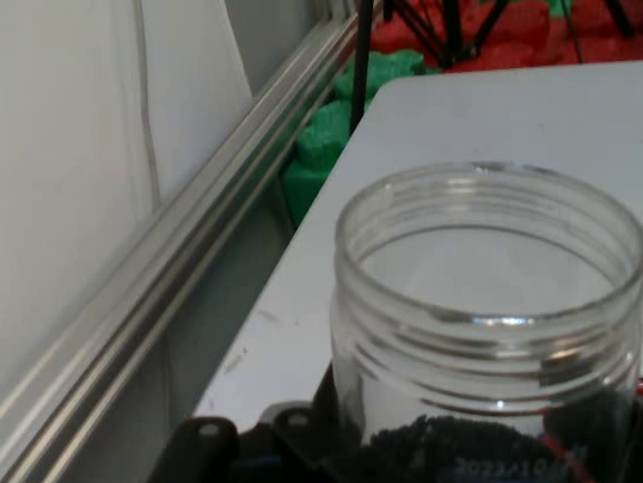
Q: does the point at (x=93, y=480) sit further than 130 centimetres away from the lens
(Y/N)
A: N.
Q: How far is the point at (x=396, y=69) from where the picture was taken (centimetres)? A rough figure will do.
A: Around 106 centimetres.
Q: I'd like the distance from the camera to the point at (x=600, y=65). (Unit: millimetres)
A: Looks like 805 millimetres.
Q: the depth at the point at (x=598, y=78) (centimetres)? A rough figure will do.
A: Its depth is about 78 centimetres.
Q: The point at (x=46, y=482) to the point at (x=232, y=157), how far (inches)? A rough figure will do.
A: Roughly 17 inches.
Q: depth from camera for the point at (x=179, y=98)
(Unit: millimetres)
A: It's 869 millimetres away.
